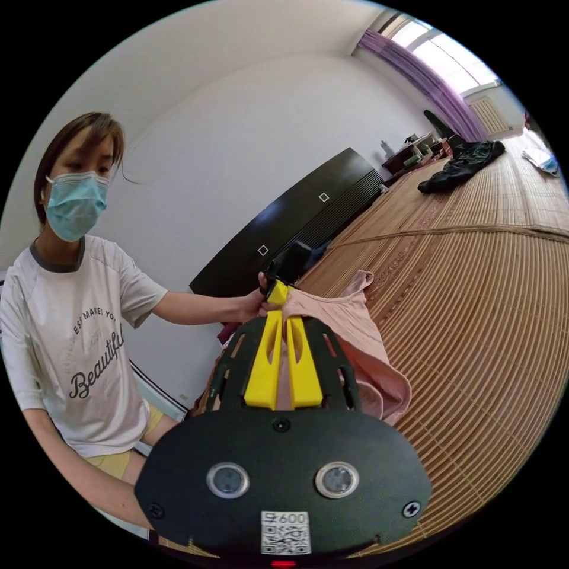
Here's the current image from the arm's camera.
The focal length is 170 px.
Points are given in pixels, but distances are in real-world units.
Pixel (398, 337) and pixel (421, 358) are 0.078 m apart.
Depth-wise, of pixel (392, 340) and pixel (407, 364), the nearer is pixel (407, 364).
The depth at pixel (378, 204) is 1.170 m.
